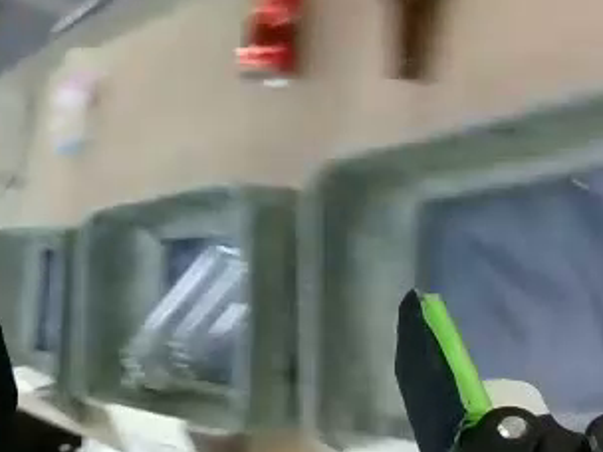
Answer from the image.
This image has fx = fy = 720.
range to pixel (594,139) = 17.9 in
range to pixel (387,106) = 24.9 in
range to pixel (199,22) = 36.9 in
range to pixel (602,389) = 16.8 in
range to pixel (159,76) = 39.7 in
range to pixel (397,278) = 22.6 in
